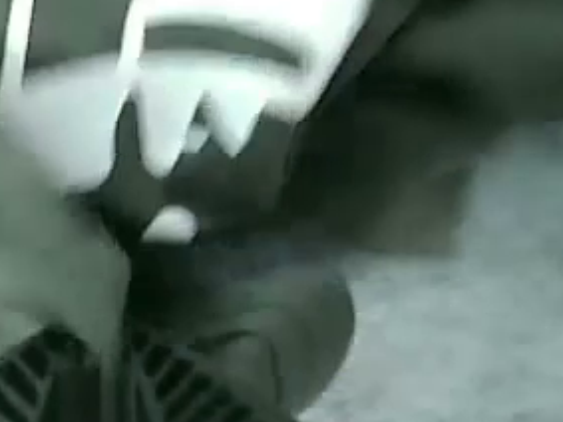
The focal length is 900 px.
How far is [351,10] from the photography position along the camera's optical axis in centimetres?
15.4

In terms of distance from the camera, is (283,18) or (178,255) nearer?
(283,18)

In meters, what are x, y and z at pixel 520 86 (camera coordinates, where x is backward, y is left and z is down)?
(-0.169, -0.043, -0.023)

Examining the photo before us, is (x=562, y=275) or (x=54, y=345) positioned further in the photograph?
(x=562, y=275)

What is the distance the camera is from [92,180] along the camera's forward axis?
0.150 meters

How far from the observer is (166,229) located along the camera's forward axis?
155 mm

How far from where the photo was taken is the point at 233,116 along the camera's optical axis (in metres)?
0.155

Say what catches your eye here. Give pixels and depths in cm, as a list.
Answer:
- shirt (184, 64): 15.3 cm

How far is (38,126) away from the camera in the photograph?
0.485 feet

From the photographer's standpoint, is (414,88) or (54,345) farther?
(414,88)

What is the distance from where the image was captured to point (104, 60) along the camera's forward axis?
147 millimetres

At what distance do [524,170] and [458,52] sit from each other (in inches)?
1.39

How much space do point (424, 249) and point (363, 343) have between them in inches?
0.97

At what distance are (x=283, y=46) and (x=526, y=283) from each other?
0.251ft

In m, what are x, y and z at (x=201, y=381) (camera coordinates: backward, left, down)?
(-0.117, 0.010, 0.022)

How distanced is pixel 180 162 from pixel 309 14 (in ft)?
0.108

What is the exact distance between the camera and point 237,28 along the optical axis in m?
0.153

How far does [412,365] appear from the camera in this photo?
19.9 cm
